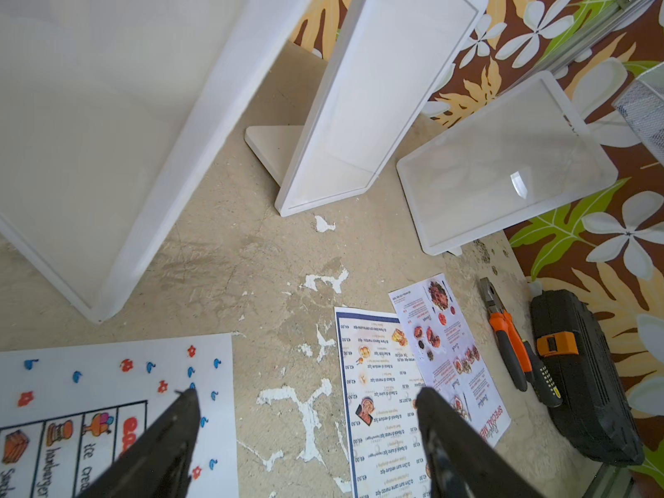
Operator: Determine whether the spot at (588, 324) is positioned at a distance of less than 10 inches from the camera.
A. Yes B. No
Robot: B
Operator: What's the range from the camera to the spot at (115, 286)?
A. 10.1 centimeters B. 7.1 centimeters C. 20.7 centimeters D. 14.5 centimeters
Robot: D
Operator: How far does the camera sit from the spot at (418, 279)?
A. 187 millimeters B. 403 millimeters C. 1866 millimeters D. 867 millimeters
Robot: B
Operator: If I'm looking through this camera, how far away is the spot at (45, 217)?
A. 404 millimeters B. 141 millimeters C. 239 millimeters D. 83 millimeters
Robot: B
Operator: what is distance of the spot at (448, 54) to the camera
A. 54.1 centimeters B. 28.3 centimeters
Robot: B
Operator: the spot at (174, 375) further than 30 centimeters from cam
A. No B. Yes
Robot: A
